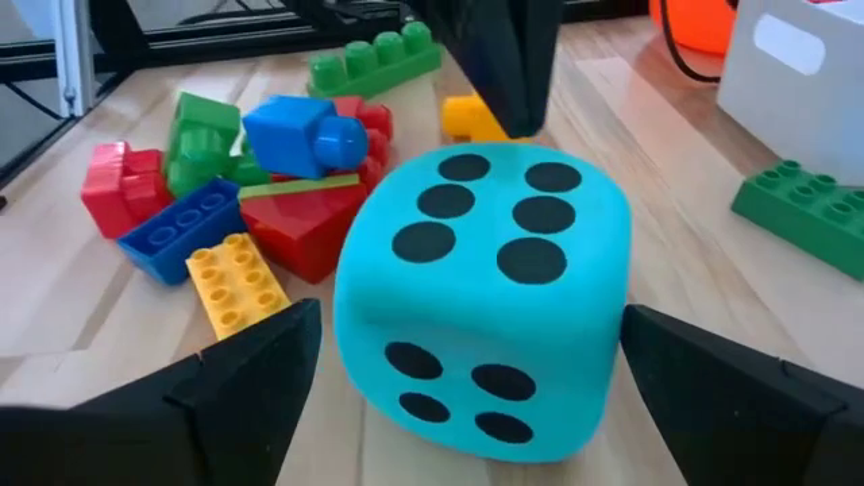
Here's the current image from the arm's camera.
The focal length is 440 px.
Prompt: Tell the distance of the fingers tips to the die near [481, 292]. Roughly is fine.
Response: About 1 centimeter straight-line.

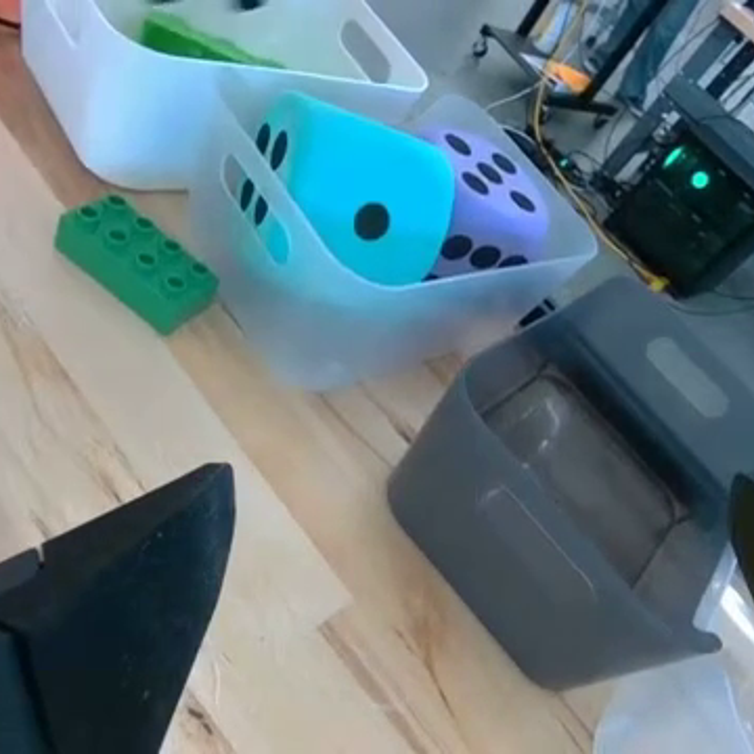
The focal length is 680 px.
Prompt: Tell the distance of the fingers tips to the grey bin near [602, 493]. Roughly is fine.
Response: About 29 centimeters straight-line.

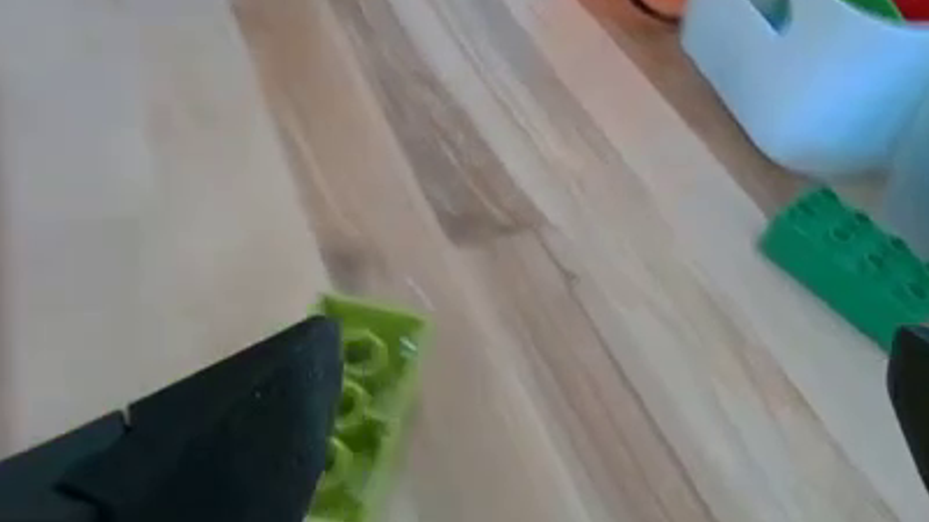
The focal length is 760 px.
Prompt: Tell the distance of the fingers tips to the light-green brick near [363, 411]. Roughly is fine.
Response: About 10 centimeters straight-line.

